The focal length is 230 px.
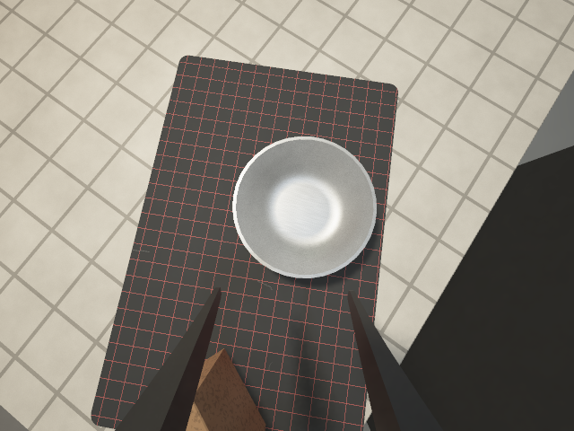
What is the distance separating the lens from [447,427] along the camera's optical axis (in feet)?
1.636

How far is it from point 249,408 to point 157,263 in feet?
0.531

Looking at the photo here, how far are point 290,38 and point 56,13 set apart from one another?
289 millimetres

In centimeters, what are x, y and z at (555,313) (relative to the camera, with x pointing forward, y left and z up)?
(45.3, -52.4, -19.2)

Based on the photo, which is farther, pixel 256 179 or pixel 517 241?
pixel 517 241

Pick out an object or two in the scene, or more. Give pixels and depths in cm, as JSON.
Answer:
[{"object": "bowl", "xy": [304, 206], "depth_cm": 24.3}, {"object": "box", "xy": [223, 400], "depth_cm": 18.0}]

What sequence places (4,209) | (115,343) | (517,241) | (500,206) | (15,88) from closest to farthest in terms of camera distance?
(115,343) < (4,209) < (15,88) < (517,241) < (500,206)

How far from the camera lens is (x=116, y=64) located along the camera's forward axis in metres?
0.274

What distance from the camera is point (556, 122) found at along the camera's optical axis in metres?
1.259

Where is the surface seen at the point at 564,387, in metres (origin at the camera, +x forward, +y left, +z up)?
(0.380, -0.454, -0.281)

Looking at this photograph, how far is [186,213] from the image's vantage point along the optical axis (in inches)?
9.72

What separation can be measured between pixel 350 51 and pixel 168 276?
324 mm

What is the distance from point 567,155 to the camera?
0.660 metres

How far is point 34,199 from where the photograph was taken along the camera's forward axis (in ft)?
0.827

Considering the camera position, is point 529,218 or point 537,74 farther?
point 529,218

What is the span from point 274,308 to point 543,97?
1.251ft

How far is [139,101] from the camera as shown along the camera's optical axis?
26.7cm

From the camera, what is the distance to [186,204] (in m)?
0.248
